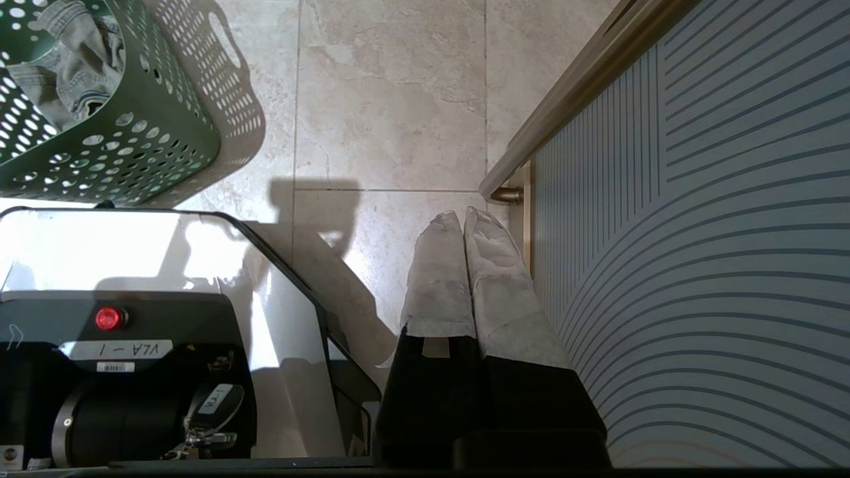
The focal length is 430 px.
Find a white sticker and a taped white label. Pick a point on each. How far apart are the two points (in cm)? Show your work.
White sticker: at (87, 349), depth ≈ 46.1 cm
Taped white label: at (119, 367), depth ≈ 46.3 cm
Gap across the image ≈ 4.0 cm
Depth gap = 46.3 − 46.1 = 0.2 cm
Total distance = √(gap across the image² + depth gap²) = √(4.0² + 0.2²) = 4.0 cm
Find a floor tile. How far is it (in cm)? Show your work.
Location: (390, 75)
Opposite edges: (299, 95), (484, 95)
Size in the image = 484 − 299 = 185 px
Actual size ≈ 32.2 cm
Depth = focal length × actual size ÷ size in the image = 430 × 32.2 ÷ 185 = 74.8 cm
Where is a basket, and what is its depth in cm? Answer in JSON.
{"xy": [146, 141], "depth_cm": 52.1}
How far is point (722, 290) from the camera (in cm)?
24.5
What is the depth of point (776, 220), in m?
0.209
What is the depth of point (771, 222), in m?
0.212
